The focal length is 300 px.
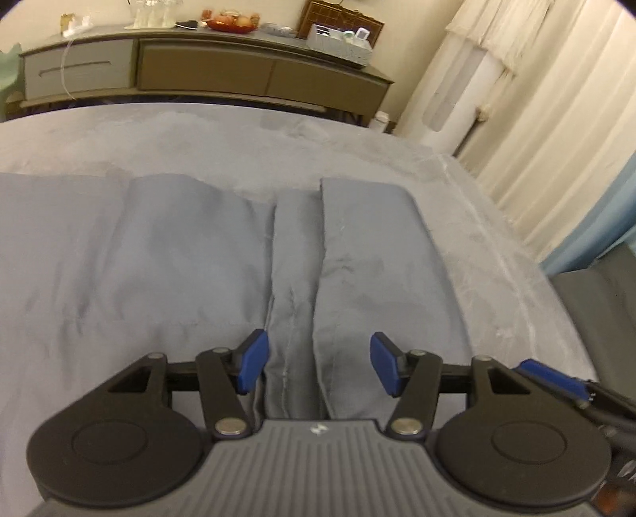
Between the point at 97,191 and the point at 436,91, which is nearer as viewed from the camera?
the point at 97,191

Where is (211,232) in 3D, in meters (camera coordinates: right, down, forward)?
(-0.079, -0.028, 0.205)

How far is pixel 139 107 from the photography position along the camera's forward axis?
0.318 metres

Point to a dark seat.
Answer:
(596, 294)

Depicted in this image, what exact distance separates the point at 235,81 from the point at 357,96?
22.51 inches

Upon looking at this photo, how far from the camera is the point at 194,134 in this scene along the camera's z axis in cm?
30.8

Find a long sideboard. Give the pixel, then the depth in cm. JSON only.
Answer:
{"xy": [198, 71], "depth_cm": 96.5}

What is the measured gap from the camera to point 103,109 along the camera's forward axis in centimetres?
29.3

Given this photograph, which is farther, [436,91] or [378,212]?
[436,91]

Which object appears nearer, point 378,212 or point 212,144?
point 378,212

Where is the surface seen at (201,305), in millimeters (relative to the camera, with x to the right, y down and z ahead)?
(-74, 21, 175)

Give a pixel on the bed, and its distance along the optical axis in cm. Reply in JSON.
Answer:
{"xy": [238, 132], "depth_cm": 34.0}

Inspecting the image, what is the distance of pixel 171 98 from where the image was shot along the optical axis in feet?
3.415

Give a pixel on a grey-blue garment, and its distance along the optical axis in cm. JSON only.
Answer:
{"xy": [159, 258], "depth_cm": 17.8}

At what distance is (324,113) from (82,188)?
1.373 m

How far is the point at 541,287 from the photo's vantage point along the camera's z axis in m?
0.371

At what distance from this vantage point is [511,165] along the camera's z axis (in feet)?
4.367

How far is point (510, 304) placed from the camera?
0.307 metres

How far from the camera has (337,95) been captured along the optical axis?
4.004 ft

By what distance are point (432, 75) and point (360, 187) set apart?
1579 mm

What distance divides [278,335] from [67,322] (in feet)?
0.438
